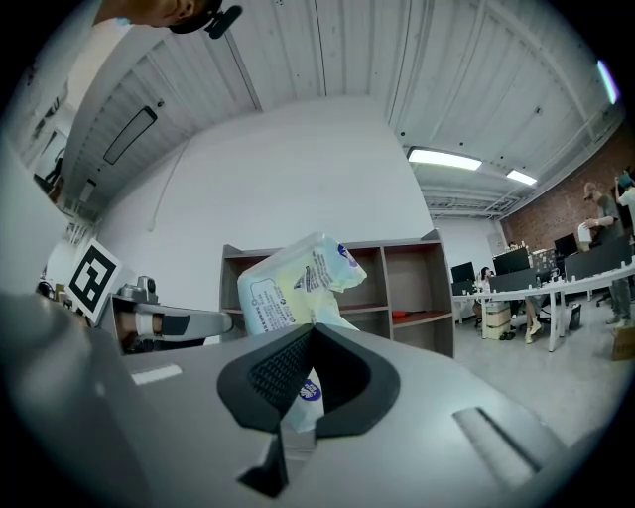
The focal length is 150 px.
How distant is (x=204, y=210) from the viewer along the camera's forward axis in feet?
2.608

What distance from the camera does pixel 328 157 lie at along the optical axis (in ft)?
2.648

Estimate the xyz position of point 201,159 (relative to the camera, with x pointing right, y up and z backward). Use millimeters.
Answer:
(-992, 798, -978)

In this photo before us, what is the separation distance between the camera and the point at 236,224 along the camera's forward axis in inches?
28.96

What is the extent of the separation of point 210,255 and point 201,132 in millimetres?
1631

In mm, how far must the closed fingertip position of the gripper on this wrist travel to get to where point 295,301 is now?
20

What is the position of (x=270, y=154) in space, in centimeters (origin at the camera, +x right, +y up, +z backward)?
(-31.1, 64.8, -86.9)

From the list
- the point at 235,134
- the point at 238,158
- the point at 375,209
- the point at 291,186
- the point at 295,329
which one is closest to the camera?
the point at 295,329

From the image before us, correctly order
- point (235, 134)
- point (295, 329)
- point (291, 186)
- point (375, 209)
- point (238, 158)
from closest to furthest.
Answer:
point (295, 329), point (375, 209), point (291, 186), point (238, 158), point (235, 134)

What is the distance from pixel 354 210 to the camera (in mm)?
691

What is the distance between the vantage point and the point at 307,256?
0.122 meters

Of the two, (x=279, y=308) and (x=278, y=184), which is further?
(x=278, y=184)

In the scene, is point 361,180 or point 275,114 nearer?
point 361,180

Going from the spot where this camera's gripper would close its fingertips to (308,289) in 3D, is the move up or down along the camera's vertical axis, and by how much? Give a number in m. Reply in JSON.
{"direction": "up", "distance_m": 0.023}

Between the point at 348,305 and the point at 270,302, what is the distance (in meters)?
0.524

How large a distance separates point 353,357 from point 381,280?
1.604 feet

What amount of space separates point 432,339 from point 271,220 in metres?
0.930

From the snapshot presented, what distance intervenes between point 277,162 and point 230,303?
0.829 m

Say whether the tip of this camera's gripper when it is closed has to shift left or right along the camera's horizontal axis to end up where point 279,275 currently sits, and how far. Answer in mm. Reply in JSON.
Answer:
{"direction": "left", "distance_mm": 25}

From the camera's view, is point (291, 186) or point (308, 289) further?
point (291, 186)

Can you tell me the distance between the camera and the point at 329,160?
80.0 cm

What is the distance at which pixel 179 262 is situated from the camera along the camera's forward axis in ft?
2.344

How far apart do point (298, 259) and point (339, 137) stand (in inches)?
42.57

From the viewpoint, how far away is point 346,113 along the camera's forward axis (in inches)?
37.52

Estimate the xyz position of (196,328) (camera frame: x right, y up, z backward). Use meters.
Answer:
(-0.116, -0.074, -0.112)

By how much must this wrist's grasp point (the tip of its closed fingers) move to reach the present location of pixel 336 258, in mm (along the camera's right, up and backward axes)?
(23, 48, -16)

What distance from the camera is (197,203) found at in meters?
0.821
